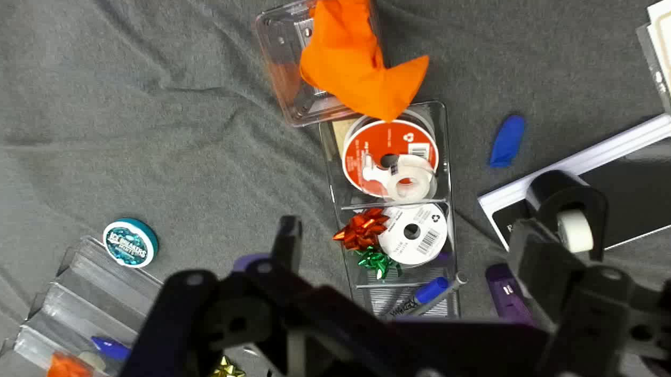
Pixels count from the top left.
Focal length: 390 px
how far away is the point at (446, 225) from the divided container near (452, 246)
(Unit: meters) Just about 0.040 m.
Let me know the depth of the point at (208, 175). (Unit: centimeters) 52.0 cm or so.
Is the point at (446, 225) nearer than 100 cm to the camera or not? yes
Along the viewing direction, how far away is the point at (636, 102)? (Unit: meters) That's 0.397 m.
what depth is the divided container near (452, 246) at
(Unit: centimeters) Its depth is about 48.6 cm.
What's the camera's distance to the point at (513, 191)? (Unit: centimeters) 44.7 cm or so.
